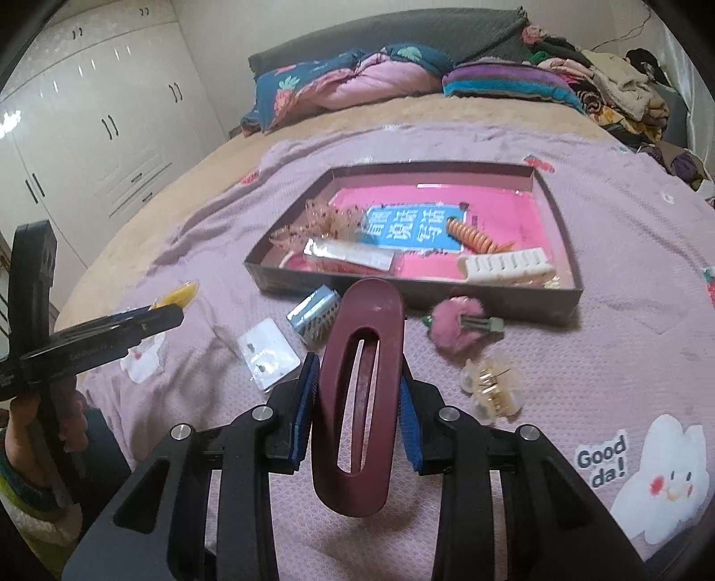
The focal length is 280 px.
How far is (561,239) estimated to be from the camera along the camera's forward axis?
0.194 m

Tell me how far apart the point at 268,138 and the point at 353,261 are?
109.5 centimetres

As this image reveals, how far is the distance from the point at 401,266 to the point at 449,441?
20.0 centimetres

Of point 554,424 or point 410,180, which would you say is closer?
point 554,424

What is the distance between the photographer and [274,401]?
8.6 cm

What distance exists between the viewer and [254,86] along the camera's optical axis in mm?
1861

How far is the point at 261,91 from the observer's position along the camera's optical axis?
1066mm

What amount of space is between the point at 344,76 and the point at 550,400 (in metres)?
1.367

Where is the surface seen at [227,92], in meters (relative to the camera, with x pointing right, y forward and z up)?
(-1.257, 1.937, 1.978)

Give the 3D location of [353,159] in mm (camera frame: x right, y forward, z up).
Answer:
(-3, 468, 250)

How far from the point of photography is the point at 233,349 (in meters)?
0.235

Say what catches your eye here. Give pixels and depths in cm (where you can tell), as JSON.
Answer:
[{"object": "orange coil tie", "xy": [474, 235]}, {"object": "blue clip packet", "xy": [313, 315], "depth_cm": 20.4}, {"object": "wardrobe", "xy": [103, 125]}, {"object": "floral scrunchie", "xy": [322, 224], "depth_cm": 28.9}, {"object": "pink pompom clip", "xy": [456, 324], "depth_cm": 16.5}, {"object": "white clip", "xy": [505, 266], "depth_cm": 17.5}]

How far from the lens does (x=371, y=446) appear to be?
0.286ft

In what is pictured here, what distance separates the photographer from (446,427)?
69 mm

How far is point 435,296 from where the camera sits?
193mm

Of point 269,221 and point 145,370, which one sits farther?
point 269,221

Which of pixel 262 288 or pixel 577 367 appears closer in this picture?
pixel 577 367

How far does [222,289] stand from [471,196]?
0.331 m
